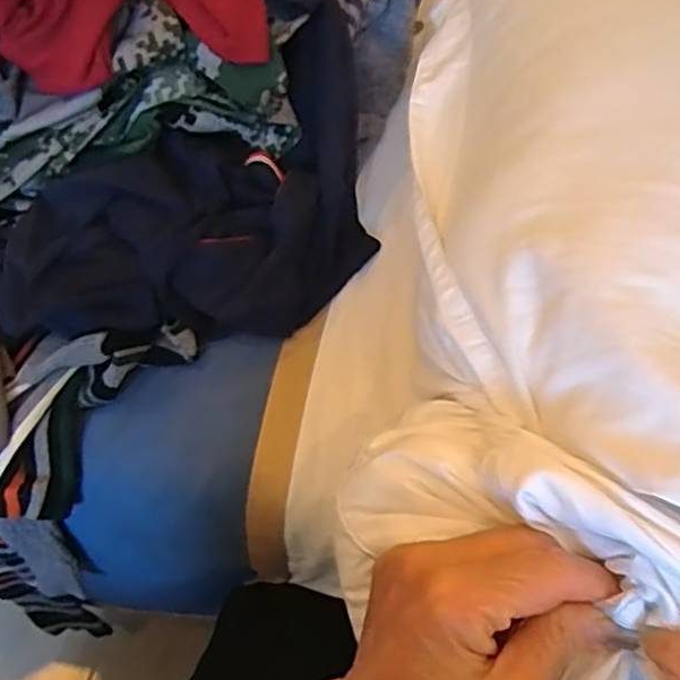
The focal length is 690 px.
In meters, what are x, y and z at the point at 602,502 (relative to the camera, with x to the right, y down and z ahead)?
(0.097, 0.061, 0.259)

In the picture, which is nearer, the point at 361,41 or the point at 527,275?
the point at 527,275

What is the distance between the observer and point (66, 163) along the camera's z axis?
1.716 ft

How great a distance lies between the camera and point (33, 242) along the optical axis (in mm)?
501

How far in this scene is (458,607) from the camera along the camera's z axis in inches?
9.59

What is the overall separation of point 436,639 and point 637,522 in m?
0.085

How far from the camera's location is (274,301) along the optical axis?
0.533 m

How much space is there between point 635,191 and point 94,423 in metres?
0.394

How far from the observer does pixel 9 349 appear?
51.7 cm

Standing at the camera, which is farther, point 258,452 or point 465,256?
point 258,452

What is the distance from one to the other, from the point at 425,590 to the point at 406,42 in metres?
0.579

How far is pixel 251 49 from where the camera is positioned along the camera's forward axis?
516 millimetres

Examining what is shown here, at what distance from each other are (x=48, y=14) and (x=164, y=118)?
10.3cm

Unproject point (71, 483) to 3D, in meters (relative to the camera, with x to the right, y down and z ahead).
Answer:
(-0.200, 0.107, 0.505)

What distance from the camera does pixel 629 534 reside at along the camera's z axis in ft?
0.831

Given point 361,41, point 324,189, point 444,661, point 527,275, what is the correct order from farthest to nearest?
point 361,41 > point 324,189 > point 527,275 > point 444,661

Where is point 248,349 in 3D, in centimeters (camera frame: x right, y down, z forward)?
(-7.1, 0.7, 53.2)

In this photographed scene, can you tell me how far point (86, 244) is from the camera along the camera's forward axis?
1.658 ft

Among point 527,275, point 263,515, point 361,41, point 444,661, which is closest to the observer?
point 444,661

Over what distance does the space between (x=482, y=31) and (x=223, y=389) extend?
0.347 metres

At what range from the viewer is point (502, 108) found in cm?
45.1

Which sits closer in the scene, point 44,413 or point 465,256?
point 465,256

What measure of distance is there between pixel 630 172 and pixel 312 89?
30.0 centimetres
